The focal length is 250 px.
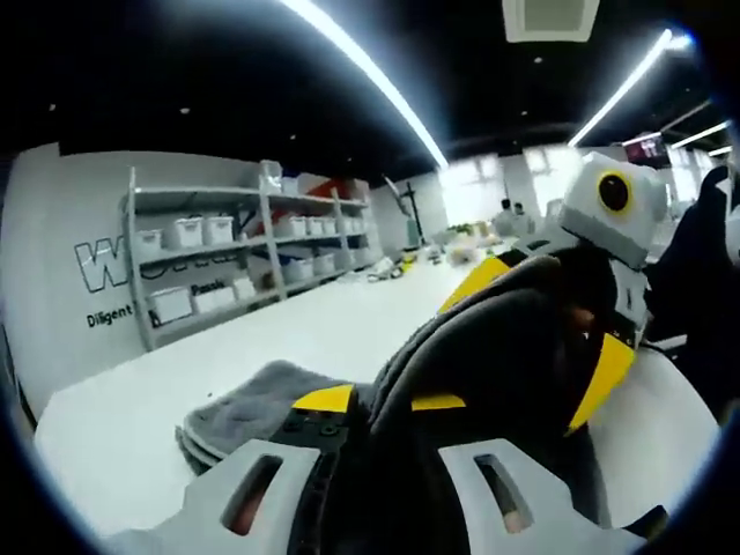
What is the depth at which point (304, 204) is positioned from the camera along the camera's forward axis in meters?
3.359

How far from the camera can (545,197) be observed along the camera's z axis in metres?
4.586

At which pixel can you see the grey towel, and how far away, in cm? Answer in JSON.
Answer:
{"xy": [250, 406], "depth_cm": 20.3}

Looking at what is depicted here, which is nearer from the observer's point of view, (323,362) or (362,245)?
(323,362)

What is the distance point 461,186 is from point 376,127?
3.039 m

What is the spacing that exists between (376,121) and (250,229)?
2.419 metres

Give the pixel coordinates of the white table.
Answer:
[139, 406]

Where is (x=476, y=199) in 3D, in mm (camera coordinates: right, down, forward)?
(2506, -1893, 5434)

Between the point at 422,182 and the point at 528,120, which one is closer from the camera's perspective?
the point at 528,120

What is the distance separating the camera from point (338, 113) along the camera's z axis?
109.15 inches

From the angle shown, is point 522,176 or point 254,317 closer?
point 254,317

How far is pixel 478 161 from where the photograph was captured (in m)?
5.259

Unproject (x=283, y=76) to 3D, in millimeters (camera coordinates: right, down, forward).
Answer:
(-909, -2014, 1737)

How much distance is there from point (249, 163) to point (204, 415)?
3697 millimetres

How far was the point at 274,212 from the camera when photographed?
3.257 m

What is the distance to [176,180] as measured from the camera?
1.922 metres

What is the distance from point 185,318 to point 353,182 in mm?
4598

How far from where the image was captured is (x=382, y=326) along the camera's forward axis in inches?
19.76

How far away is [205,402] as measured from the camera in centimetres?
26.0
